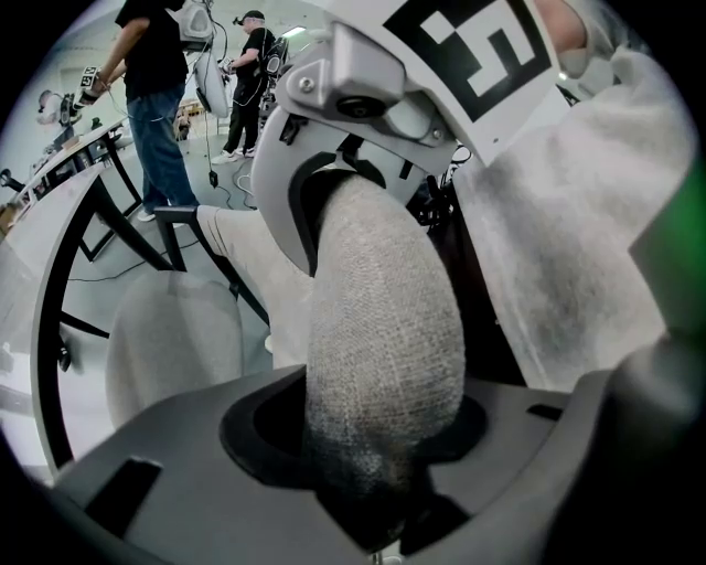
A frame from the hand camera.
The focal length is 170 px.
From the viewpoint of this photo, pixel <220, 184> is 48.7 in away.
